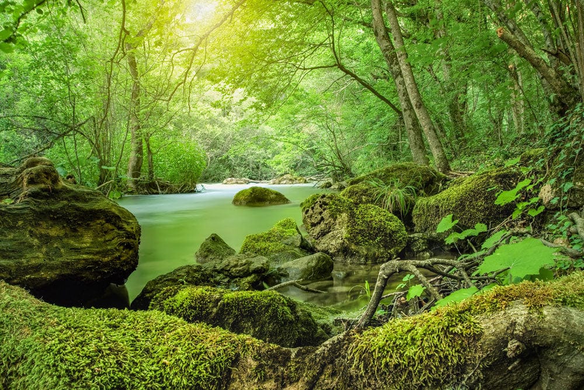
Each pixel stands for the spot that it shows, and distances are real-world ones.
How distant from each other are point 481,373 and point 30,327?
1907 millimetres

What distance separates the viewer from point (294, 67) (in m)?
8.88

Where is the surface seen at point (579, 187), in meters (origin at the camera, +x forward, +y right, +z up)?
(2.81, 2.67, 0.07)

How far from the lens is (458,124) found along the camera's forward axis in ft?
33.6

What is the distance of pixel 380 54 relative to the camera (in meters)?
11.7

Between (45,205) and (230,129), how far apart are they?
30.4m

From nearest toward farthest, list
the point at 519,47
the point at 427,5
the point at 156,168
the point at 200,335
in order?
1. the point at 200,335
2. the point at 519,47
3. the point at 427,5
4. the point at 156,168

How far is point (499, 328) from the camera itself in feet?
3.57

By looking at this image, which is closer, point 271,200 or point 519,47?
point 519,47

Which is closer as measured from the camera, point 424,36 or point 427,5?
point 424,36

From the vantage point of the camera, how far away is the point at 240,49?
719 cm

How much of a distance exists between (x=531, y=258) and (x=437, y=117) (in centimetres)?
1003

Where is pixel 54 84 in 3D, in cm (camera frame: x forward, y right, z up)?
(948, -746, 346)

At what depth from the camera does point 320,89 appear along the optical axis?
17.7 m

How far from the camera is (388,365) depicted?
114cm

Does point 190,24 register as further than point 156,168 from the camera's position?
No

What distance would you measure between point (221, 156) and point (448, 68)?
22731mm

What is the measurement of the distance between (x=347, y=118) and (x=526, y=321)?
15.1 meters

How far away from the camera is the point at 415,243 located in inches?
196

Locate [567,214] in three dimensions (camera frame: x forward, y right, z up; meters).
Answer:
(2.78, 2.54, -0.18)

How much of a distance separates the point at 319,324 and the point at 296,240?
284cm

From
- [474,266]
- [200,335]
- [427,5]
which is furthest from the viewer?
[427,5]

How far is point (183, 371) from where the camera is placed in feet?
4.12
